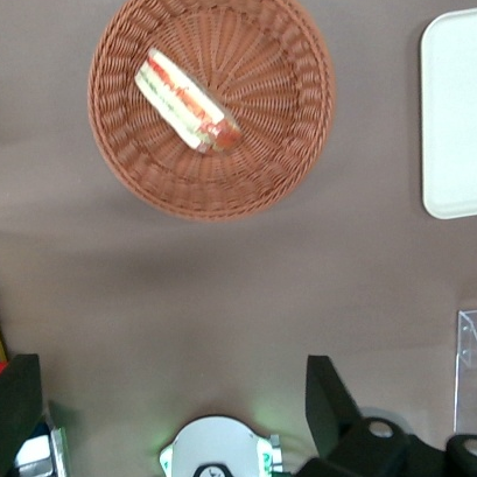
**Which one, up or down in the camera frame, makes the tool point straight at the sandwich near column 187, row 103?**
up

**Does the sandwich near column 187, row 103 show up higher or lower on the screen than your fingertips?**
higher

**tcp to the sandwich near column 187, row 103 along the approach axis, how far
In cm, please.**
35.2 cm

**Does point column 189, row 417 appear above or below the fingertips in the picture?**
below

